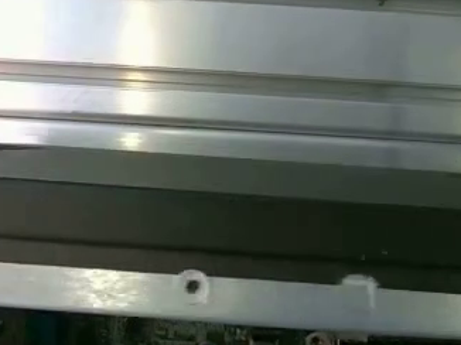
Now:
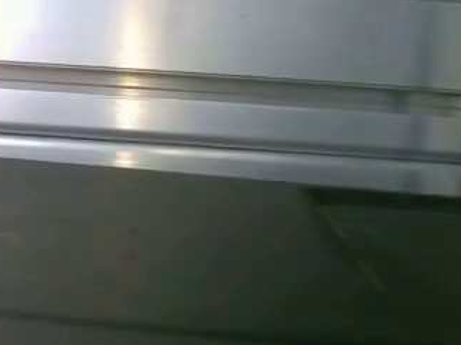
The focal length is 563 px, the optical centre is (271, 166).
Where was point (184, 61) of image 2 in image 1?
[345, 70]
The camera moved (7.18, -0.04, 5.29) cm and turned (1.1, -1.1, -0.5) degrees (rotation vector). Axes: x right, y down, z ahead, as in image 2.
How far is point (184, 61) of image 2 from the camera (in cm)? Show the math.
Match in image 1: (345, 70)
Lens distortion: small
Corrected for the turn = (345, 70) rotated by (-1.1, 1.1, 0.5) degrees = (357, 82)
Disparity in x = 357 - 184 = 173 px
Pixels from centre = 357 - 271 = 86 px
Depth = (focal length × move right - pixels from centre × move ahead) / disparity = (563 × 7.18 - 86 × 5.29) / 173 = (4042.34 - 454.94) / 173 = 3587.4 / 173 = 20.7 cm
